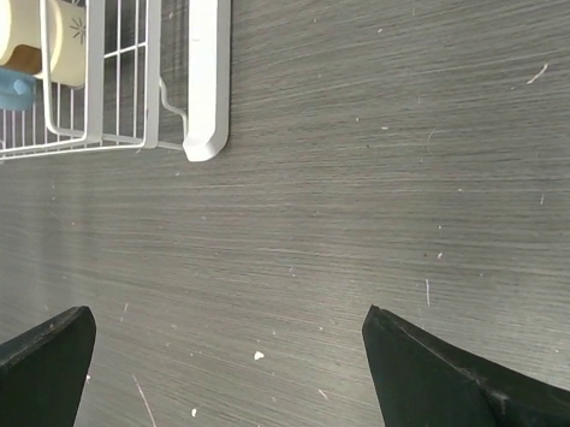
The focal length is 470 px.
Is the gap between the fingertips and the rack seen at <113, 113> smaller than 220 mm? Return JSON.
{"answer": false}

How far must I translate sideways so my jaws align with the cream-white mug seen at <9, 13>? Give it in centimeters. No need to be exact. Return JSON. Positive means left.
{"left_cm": 18}

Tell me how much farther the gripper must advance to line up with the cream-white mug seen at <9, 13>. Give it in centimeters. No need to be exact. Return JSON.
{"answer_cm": 31}

